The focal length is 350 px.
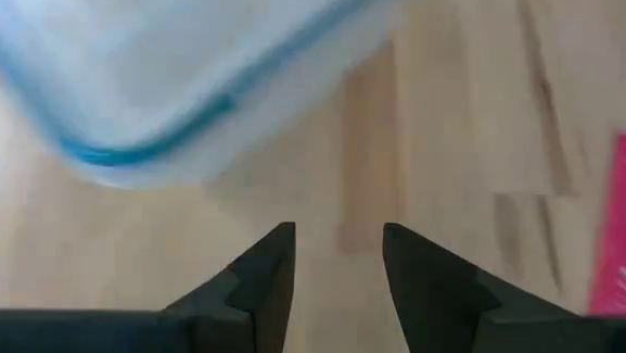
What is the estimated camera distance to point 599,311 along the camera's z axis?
156 millimetres

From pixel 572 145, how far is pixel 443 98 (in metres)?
0.072

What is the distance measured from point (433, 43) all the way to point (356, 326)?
6.50 inches

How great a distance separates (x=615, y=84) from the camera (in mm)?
203

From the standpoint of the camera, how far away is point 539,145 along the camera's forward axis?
18.8 cm

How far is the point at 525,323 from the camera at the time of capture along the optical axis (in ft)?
0.158

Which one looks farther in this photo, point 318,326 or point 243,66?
point 243,66

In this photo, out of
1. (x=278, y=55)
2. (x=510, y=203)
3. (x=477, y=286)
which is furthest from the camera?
(x=278, y=55)

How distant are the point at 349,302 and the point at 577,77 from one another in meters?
0.185

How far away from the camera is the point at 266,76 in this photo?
0.198 meters

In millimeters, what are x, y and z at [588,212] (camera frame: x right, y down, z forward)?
(136, 18, 174)

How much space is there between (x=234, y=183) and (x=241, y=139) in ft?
0.080

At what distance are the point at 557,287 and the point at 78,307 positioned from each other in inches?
8.50

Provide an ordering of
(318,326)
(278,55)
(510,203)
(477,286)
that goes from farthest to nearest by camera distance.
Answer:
(278,55), (510,203), (318,326), (477,286)

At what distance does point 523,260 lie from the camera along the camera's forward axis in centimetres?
16.5

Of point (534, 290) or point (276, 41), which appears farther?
point (276, 41)

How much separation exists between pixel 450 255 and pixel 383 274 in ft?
0.276

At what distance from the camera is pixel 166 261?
0.529 feet

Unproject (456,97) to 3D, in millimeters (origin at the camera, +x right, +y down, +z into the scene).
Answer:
(80, -44, 198)

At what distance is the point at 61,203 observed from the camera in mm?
170

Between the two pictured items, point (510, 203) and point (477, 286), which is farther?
point (510, 203)

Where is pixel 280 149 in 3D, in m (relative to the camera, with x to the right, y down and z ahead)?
(-0.017, -0.014, 0.183)

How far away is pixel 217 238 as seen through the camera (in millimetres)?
166
